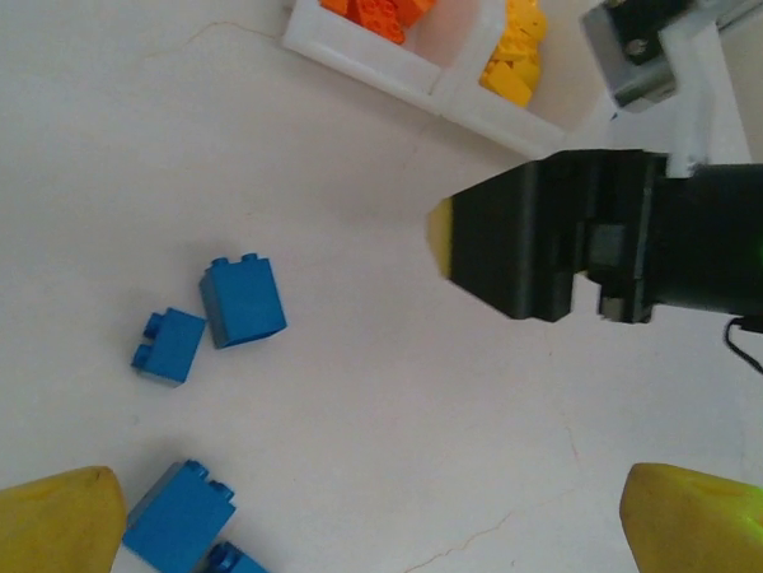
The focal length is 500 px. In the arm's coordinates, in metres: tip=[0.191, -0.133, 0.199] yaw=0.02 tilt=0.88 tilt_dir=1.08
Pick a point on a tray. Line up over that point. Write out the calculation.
Tray: pixel (338, 49)
Where the gripper would land: (198, 471)
Gap right in the image: about 0.064 m
Gap up in the image: about 0.251 m
Image right, in the arm's axes = (cos(yaw), sin(yaw)) = (cos(0.02), sin(0.02)) = (1.000, 0.020)
Image up, in the arm's axes = (-sin(yaw), cos(yaw)) = (-0.020, 1.000)
Move = gap right * image right + gap up * image up = 0.064 * (1.000, 0.020) + 0.251 * (-0.020, 1.000) = (0.059, 0.252) m
Target = tip + move = (0.191, -0.133) + (0.059, 0.252) = (0.250, 0.119) m
Distance to move = sqrt(0.059^2 + 0.252^2) = 0.259 m
Lined up before moving (within 0.02 m)? 0.259 >= 0.02, so no
